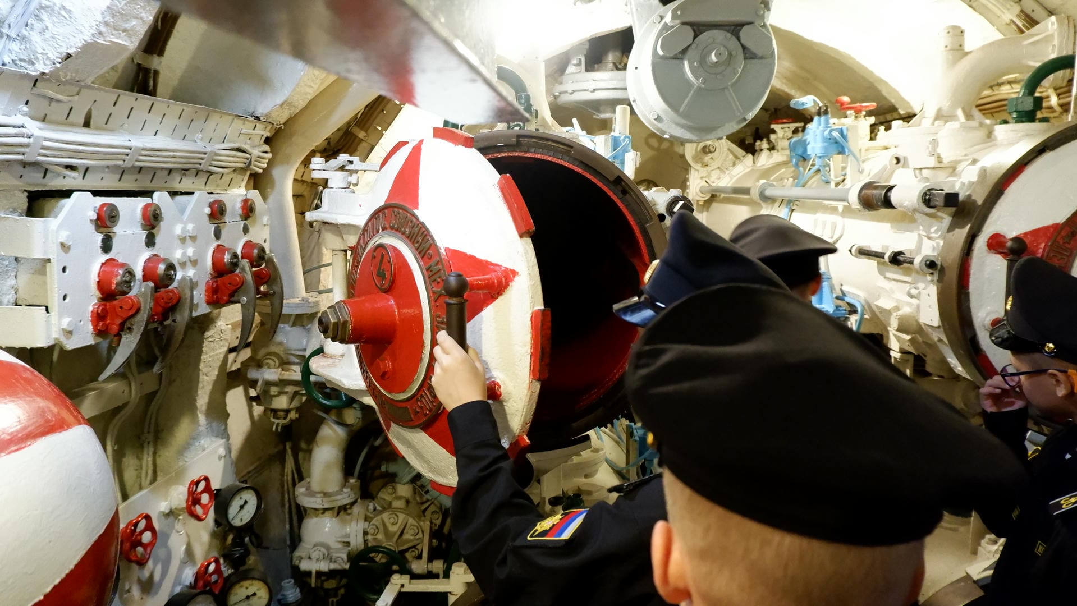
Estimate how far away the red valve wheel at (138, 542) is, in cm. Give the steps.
Edge pixels: (140, 513), (140, 565)
Real size ≈ 8.6 cm
Size in pixels = 565 − 513 = 52 px
Focal length ≈ 740 px
Distance = focal length × real size / size in pixels = 740 × 8.6 / 52 = 122.4 cm
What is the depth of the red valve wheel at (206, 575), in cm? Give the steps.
Edge pixels: (215, 556), (215, 594)
Real size ≈ 7.2 cm
Size in pixels = 594 − 556 = 38 px
Distance = focal length × real size / size in pixels = 740 × 7.2 / 38 = 140.2 cm
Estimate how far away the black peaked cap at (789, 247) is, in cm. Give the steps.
Edge pixels: (741, 221), (816, 278)
Real size ≈ 21.3 cm
Size in pixels = √((816 − 741)² + (278 − 221)²) = 94 px
Distance = focal length × real size / size in pixels = 740 × 21.3 / 94 = 167.7 cm
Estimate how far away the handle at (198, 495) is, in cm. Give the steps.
Edge pixels: (203, 475), (198, 521)
Real size ≈ 8.7 cm
Size in pixels = √((203 − 198)² + (521 − 475)²) = 46 px
Distance = focal length × real size / size in pixels = 740 × 8.7 / 46 = 140.0 cm
